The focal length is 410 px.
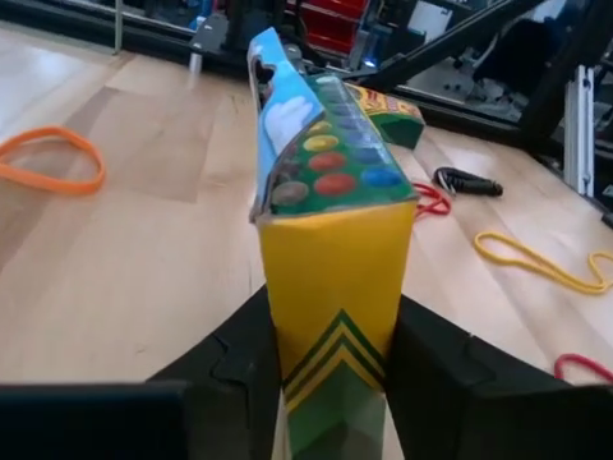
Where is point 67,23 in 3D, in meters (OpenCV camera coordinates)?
(-0.238, -0.205, 0.401)

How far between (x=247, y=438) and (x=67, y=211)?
17.2 centimetres

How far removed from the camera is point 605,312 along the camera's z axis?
0.838 ft

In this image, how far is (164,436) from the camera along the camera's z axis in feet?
0.115

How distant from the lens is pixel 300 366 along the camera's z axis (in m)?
0.079

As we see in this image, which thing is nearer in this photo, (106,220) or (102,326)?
(102,326)

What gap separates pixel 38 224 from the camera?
179mm

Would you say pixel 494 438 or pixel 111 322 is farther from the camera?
pixel 111 322

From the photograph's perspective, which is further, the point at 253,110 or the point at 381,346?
the point at 253,110

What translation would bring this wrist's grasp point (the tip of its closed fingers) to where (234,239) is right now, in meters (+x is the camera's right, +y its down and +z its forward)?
(-0.043, -0.015, 0.100)

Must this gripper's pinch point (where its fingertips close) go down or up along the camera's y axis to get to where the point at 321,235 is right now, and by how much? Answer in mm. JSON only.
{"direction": "up", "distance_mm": 19}

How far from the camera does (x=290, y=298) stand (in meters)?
0.072

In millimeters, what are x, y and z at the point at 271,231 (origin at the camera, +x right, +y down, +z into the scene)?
(-6, 0, 66)

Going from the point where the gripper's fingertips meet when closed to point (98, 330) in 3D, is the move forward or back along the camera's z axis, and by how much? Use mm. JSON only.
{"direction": "forward", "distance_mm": 35}

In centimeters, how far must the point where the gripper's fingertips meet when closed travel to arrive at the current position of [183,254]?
10.3

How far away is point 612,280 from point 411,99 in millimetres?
300

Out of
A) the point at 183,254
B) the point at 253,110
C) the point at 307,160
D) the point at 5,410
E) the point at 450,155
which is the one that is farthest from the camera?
the point at 450,155

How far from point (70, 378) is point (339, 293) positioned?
10.5 centimetres

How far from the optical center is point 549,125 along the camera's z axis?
511mm

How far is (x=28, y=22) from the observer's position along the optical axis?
15.53 inches

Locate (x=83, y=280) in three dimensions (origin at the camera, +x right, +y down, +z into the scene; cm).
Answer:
(-8.9, 2.0, 16.1)

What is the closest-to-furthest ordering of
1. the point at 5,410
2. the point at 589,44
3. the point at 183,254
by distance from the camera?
the point at 5,410 < the point at 183,254 < the point at 589,44

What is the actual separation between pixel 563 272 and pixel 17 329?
1.005 ft

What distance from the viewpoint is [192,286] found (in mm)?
175

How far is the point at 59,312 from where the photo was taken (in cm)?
14.5

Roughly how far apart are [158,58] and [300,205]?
430 mm

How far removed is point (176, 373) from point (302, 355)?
25 mm
